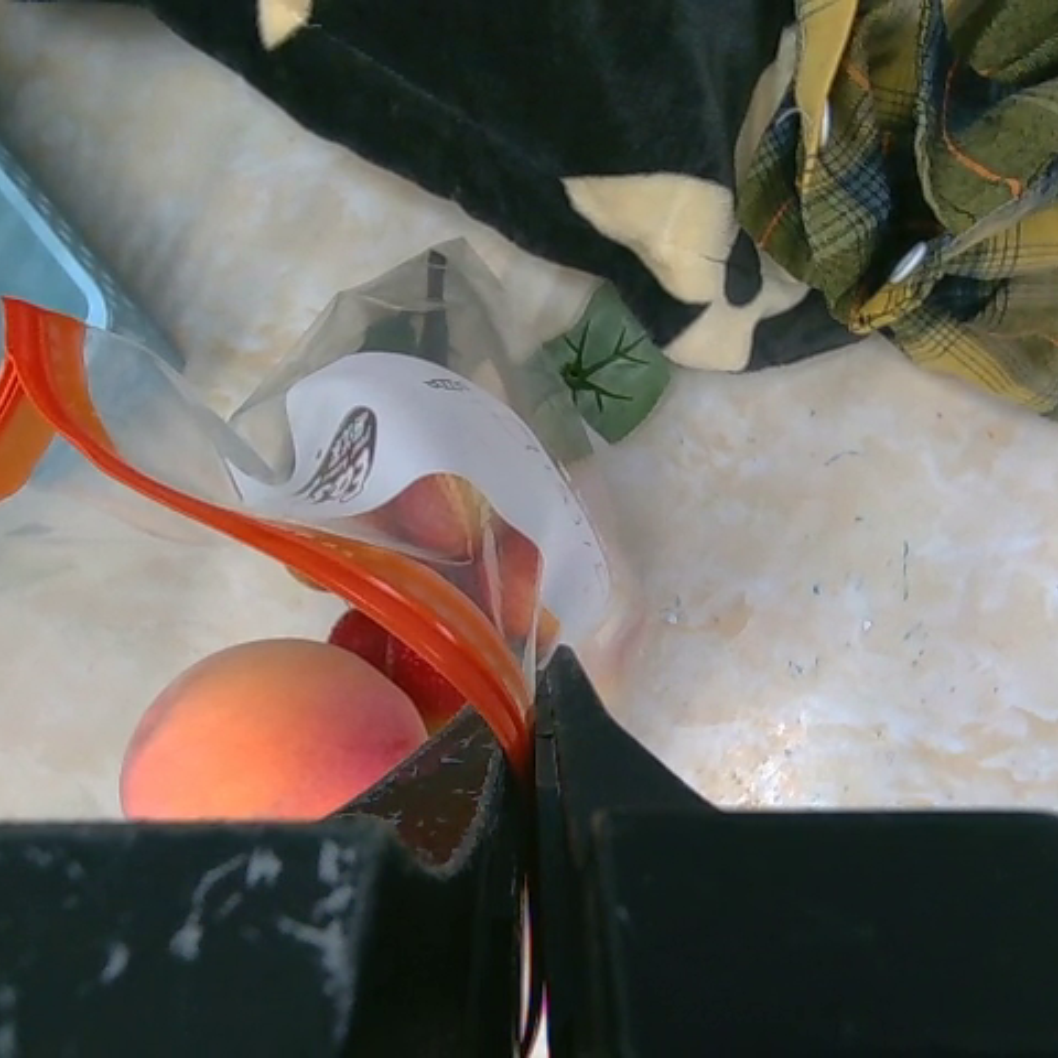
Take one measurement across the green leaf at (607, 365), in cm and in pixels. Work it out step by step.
Physical size ~ 5.1 cm
Endpoints: (577, 324), (647, 418)
Size in the image = sqrt((647 - 577)**2 + (418 - 324)**2) = 117 px
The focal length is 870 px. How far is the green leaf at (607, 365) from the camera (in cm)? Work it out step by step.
Distance = focal length * physical size / size in the image = 870 * 5.1 / 117 = 37.9 cm
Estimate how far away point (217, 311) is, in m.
0.39
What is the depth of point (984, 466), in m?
0.37
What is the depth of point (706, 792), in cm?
36.6
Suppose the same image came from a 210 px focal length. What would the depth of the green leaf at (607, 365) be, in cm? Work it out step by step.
Distance = focal length * physical size / size in the image = 210 * 5.1 / 117 = 9.2 cm
